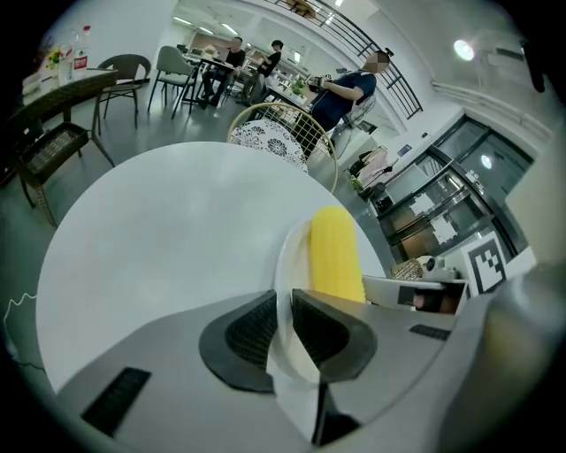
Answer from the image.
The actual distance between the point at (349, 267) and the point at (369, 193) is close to 4374 millimeters.
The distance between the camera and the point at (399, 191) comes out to 3134 millimeters.
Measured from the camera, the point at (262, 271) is 126 millimeters away.
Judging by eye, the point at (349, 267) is 130 millimeters from the camera.
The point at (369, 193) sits 3581 millimeters from the camera.
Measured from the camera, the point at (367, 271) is 241 millimeters away.
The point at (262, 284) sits 119 millimeters from the camera.
